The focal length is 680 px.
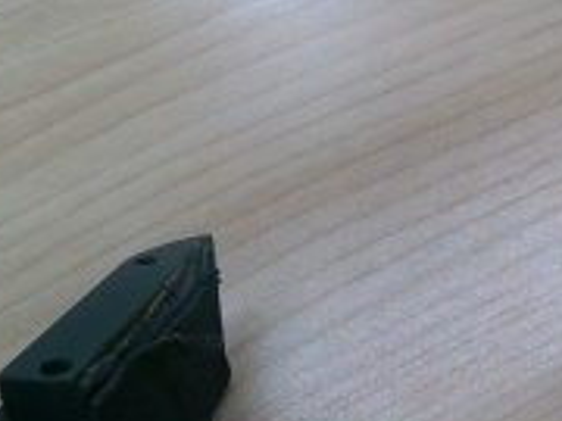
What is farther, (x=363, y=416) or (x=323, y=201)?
(x=323, y=201)

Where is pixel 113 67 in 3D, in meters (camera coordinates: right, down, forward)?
(-0.031, -0.027, 0.141)

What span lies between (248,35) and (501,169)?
0.188ft

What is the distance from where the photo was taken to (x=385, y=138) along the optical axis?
0.121m

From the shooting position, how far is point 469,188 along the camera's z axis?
11.3 cm

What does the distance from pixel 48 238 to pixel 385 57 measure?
0.223 feet

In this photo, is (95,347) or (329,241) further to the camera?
(329,241)

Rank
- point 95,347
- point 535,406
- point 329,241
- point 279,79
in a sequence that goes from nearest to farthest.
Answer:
point 95,347 → point 535,406 → point 329,241 → point 279,79

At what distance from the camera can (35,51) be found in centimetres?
14.6

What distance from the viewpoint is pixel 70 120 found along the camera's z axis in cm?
13.5

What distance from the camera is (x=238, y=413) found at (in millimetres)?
100

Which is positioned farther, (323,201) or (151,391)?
(323,201)

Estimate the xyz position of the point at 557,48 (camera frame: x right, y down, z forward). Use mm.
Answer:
(53, -32, 126)

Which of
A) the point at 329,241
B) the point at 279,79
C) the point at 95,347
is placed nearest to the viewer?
the point at 95,347

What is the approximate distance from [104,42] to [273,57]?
1.33 inches

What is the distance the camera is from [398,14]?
13.7 cm

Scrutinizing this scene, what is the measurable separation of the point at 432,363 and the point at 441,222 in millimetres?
25

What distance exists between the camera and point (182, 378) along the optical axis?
3.15 inches

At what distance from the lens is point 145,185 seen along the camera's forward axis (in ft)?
0.409

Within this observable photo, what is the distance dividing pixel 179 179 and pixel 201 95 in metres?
0.019

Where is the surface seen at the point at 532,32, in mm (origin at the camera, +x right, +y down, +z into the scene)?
(49, -35, 129)

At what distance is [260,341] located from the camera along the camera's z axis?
10.5 cm

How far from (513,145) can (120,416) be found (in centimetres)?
8.0
